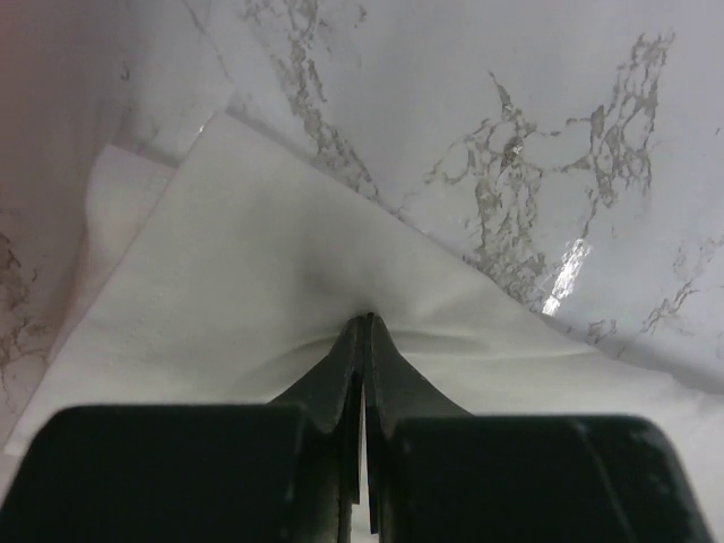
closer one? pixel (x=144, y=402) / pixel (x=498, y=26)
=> It's pixel (x=498, y=26).
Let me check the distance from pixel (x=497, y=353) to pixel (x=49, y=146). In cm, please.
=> Roughly 15.6 centimetres.
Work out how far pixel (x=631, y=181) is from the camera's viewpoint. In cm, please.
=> Approximately 14.6 centimetres.
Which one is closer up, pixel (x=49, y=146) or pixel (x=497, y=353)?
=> The closer one is pixel (x=49, y=146).
